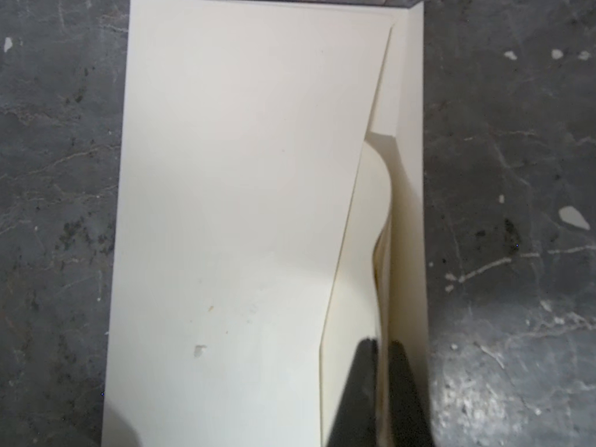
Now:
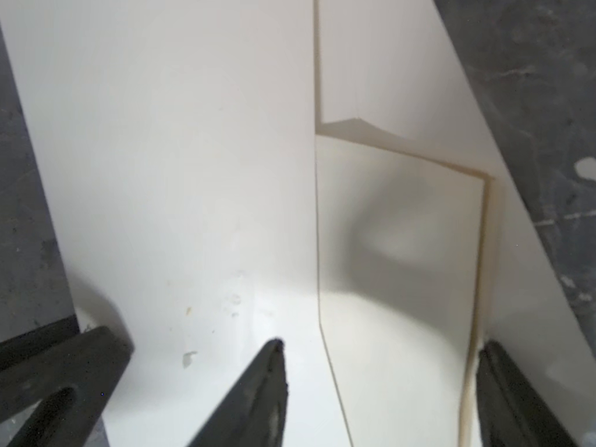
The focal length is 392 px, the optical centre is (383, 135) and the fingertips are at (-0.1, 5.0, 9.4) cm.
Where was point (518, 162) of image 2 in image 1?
[516, 203]
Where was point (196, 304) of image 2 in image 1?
[219, 304]
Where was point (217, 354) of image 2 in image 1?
[224, 353]
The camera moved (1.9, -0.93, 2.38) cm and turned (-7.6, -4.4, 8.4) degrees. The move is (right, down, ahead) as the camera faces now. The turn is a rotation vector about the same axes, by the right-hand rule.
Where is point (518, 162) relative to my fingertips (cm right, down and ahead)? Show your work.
Match in image 1: (516, 203)
Lens distortion: small
Without the rotation = (516, 203) rotated by (7.6, 4.4, -8.4) degrees = (554, 129)
Parallax in x = 554 - 518 = 36 px
Pixels from centre = 554 - 383 = 171 px
Depth = (focal length * move right - pixels from centre * move ahead) / parallax = (392 * 1.9 - 171 * 2.38) / 36 = (744.8 - 406.98) / 36 = 337.82 / 36 = 9.4 cm
Right of the camera = (x - centre x) * depth / focal length = (518 - 383) * 9.4 / 392 = 3.2 cm
Down from the camera = (y - centre y) * depth / focal length = (162 - 135) * 9.4 / 392 = 0.6 cm
Offset = (right, down, depth) - fingertips = (3.2, 0.6, 9.4) - (-0.1, 5.0, 9.4) = (3.3, -4.4, 0.0) cm
Would the fingertips close on that exact spot? no
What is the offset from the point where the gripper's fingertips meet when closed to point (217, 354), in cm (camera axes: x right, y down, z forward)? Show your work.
Match in image 1: (224, 353)
Lens distortion: small
Without the rotation = (224, 353) rotated by (7.6, 4.4, -8.4) degrees = (293, 302)
Parallax in x = 293 - 217 = 76 px
Pixels from centre = 293 - 383 = -90 px
Depth = (focal length * move right - pixels from centre * move ahead) / parallax = (392 * 1.9 - (-90) * 2.38) / 76 = (744.8 - (-214.2)) / 76 = 959 / 76 = 12.6 cm
Right of the camera: about -5.3 cm
Down from the camera: about 6.6 cm
Offset = (right, down, depth) - fingertips = (-5.3, 6.6, 12.6) - (-0.1, 5.0, 9.4) = (-5.2, 1.6, 3.2) cm
Would the fingertips close on that exact spot? no
